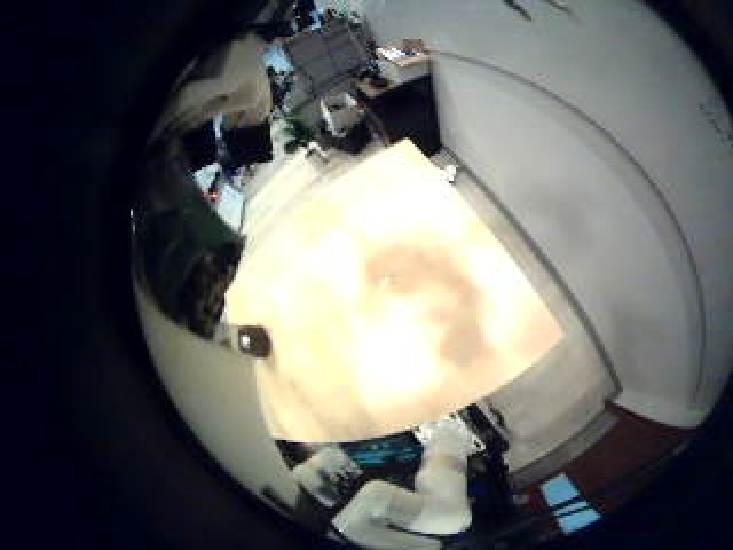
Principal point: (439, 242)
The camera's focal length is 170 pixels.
If I'm looking through this camera, how far away is the spot at (340, 200)? Answer in a sentence.
It's roughly 50.6 cm from the lens.

Looking at this photo, what's the depth of the spot at (573, 308)? Tell me briefly.
Somewhere near 89.8 cm.

Depth-wise, the spot at (532, 244) or the spot at (326, 170): which comes first? Answer in a sentence.
The spot at (532, 244) is nearer.

Camera distance of the spot at (452, 101)? Tell me briefly.
Approximately 89.9 cm.

From the camera, how far is the spot at (374, 386)? Tell me briefly.
31.5 cm.

Calculate the distance from the spot at (374, 386) to the spot at (573, 308). Answer in a sentence.
That's roughly 118.7 cm.

is the camera less than 30 cm away from the spot at (415, 269)
(Y/N)
N

how far is it the spot at (326, 170) to the spot at (452, 101)
Tell me briefly.
~153.9 cm

